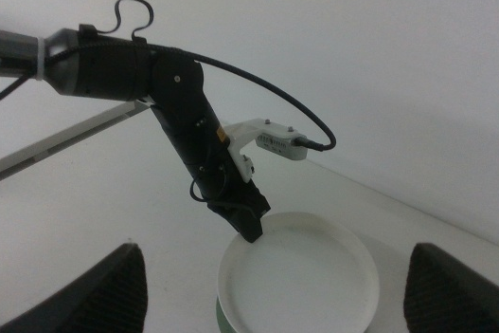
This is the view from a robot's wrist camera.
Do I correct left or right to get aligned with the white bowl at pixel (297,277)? right
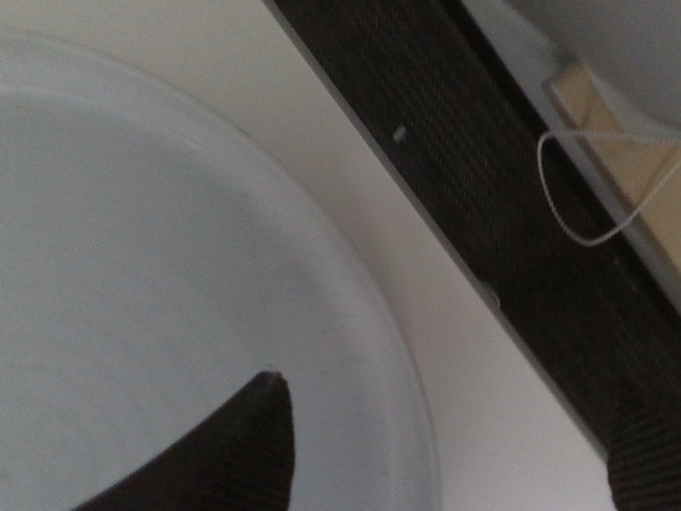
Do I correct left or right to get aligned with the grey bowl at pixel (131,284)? left
